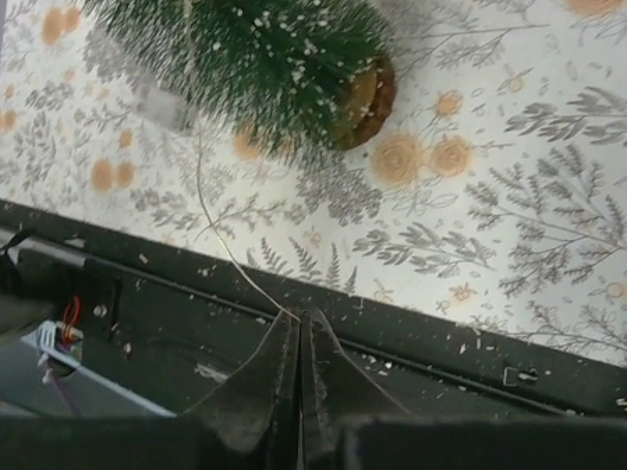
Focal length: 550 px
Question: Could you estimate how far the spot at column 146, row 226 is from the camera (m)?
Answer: 0.569 metres

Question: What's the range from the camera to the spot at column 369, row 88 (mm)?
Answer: 386 millimetres

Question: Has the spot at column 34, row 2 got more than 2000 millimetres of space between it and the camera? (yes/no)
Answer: no

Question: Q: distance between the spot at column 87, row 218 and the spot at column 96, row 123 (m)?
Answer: 0.109 metres

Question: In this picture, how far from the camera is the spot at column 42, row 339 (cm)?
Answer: 66.8 centimetres

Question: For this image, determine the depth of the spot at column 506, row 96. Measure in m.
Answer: 0.375 metres

